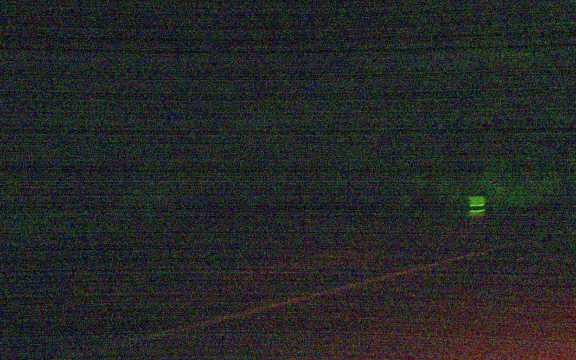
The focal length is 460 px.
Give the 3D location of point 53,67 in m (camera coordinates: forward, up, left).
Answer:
(8.05, 2.02, 4.34)

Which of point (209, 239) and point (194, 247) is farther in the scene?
point (209, 239)

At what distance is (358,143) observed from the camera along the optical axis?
14.3m

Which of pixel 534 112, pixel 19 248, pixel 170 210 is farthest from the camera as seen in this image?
pixel 534 112

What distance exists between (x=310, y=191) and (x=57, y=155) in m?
7.54

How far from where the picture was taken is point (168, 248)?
7023mm

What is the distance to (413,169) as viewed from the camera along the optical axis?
52.6 ft

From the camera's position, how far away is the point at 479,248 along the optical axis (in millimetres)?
10542

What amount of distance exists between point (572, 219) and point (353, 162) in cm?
1069

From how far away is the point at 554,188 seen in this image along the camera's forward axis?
29.8 meters

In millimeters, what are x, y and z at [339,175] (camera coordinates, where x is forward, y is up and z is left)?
(13522, 127, -1444)

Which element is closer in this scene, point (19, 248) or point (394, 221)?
point (19, 248)

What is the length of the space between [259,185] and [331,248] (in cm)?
425

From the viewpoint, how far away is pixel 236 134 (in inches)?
425

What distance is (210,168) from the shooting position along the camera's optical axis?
9.41 metres

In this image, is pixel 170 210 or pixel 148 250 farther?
pixel 170 210

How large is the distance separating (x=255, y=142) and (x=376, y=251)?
3.97 metres

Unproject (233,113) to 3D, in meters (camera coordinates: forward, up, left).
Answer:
(10.86, 1.51, 1.30)

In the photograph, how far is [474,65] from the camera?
17249 mm

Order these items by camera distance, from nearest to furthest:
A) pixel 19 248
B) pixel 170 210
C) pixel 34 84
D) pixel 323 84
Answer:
1. pixel 19 248
2. pixel 34 84
3. pixel 170 210
4. pixel 323 84

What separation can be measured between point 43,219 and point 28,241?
0.37 meters

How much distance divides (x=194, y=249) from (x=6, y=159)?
10.1 ft

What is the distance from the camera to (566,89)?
2526cm
